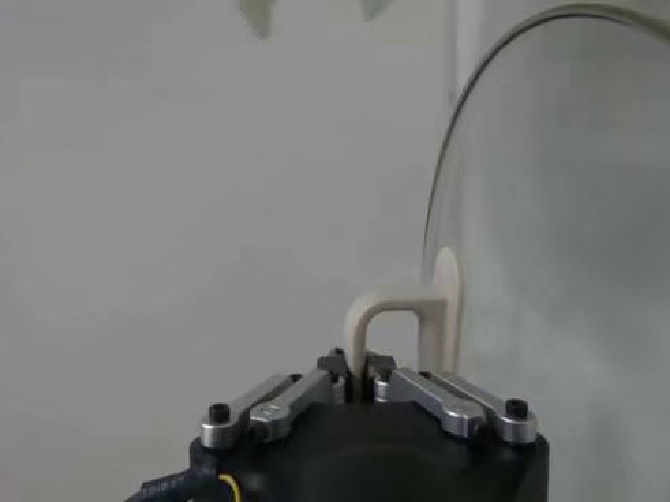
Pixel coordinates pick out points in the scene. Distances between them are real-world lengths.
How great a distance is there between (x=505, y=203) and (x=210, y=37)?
345 millimetres

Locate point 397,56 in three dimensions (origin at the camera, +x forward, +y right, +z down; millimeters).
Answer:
(489, 68, -211)

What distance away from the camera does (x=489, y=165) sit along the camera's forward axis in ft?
1.36

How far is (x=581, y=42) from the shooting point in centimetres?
26.6

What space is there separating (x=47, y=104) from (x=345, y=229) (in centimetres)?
35.2

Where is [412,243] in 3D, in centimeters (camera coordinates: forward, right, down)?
(53.4, 9.2, -0.9)

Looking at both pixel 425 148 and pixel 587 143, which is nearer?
pixel 587 143

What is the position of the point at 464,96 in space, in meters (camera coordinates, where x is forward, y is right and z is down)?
(0.466, 0.134, -0.160)

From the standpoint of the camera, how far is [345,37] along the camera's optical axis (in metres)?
0.48

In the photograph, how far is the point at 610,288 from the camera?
0.25 meters

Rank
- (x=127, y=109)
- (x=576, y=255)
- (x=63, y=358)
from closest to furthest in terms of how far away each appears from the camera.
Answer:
(x=576, y=255) → (x=127, y=109) → (x=63, y=358)

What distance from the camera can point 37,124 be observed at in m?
0.48

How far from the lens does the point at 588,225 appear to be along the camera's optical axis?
271mm

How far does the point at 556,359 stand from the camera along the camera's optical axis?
31.5 cm

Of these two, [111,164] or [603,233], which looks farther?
[111,164]

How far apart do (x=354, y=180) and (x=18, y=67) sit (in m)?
0.38

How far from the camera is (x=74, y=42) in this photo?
0.46 m

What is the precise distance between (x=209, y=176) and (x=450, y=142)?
0.28 m

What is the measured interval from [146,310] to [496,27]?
0.47 meters

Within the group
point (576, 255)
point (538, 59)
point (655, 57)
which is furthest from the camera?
point (538, 59)

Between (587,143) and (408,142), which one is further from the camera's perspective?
(408,142)

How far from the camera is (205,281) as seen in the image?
1.736 feet

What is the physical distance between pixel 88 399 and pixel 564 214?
0.57 metres
